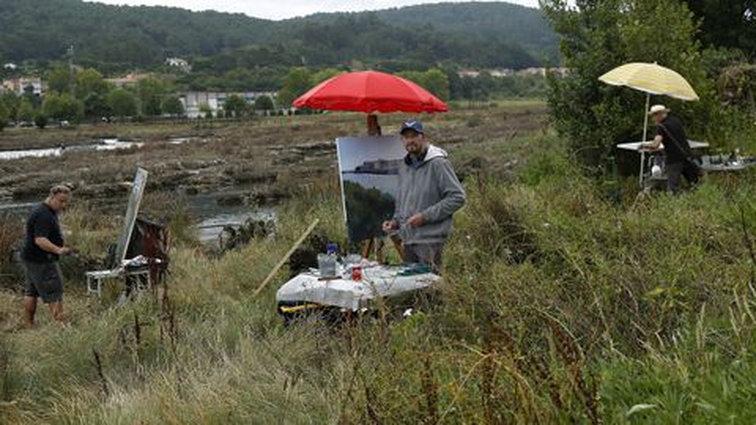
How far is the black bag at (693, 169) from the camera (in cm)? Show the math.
Edge pixels: (692, 157), (692, 185)
Actual span ≈ 32.0 cm
Span in pixels = 185 - 157 = 28 px
Focal length ≈ 810 px
Depth = focal length * actual span / span in pixels = 810 * 32.0 / 28 = 925.7 cm
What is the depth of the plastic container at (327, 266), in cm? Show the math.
Edge pixels: (327, 253), (327, 278)
Actual span ≈ 18.1 cm
Span in pixels = 278 - 253 = 25 px
Depth = focal length * actual span / span in pixels = 810 * 18.1 / 25 = 586.4 cm
